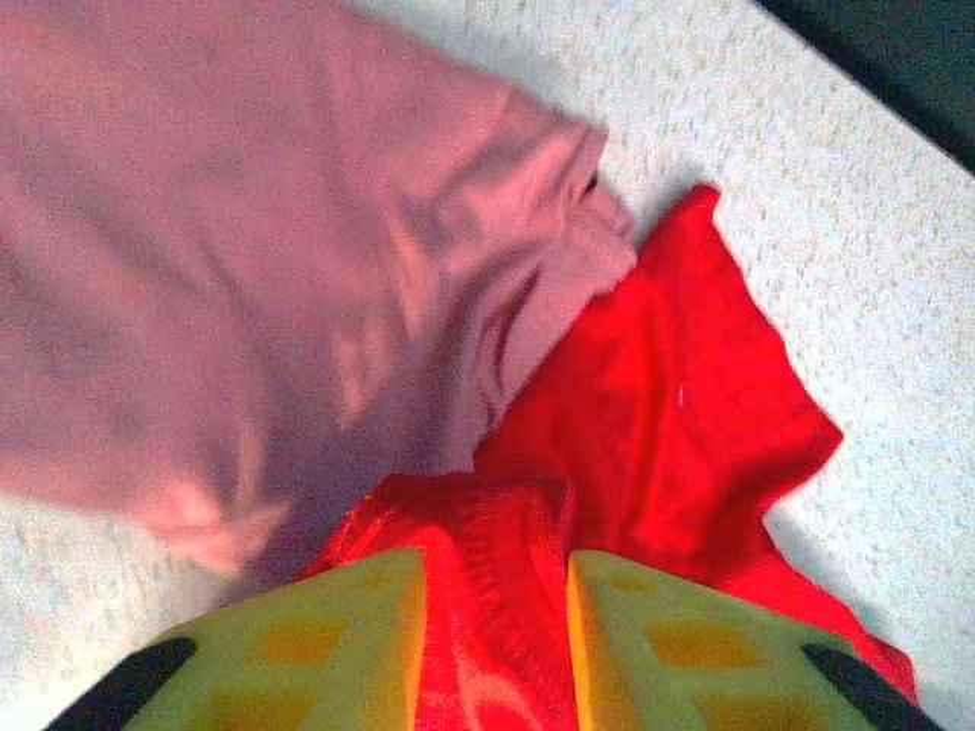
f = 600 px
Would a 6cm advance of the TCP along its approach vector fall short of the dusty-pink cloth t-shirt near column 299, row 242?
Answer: yes
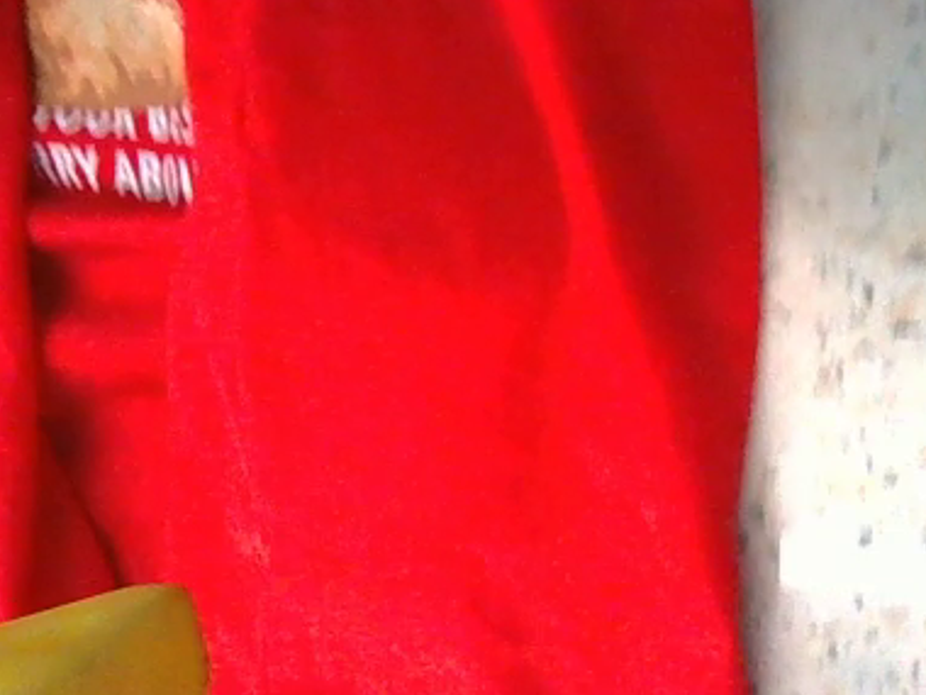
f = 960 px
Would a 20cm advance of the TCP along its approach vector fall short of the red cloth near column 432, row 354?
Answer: no
